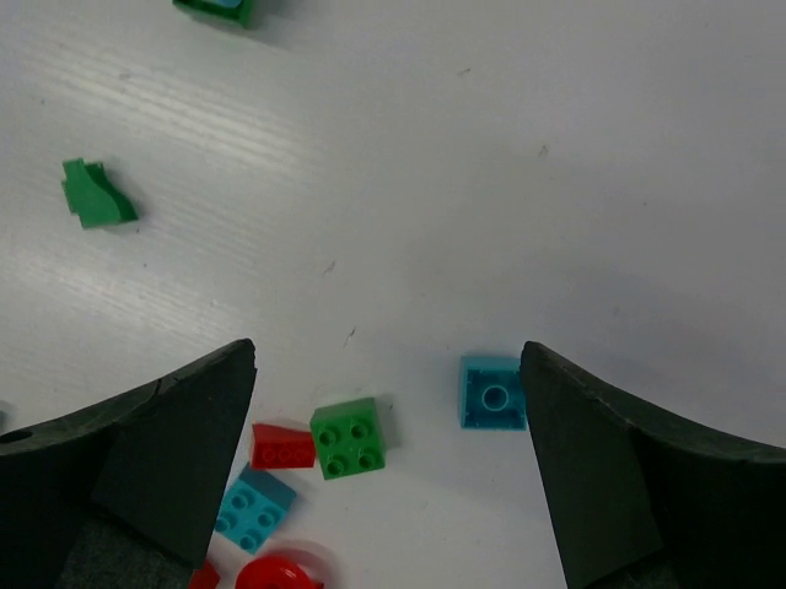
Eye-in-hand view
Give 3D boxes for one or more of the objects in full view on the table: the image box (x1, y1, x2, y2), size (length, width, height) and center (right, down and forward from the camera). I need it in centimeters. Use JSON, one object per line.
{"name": "green toy block", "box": [309, 398, 386, 480], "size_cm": [3.4, 3.3, 2.2], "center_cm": [-2.2, 7.1, 24.5]}

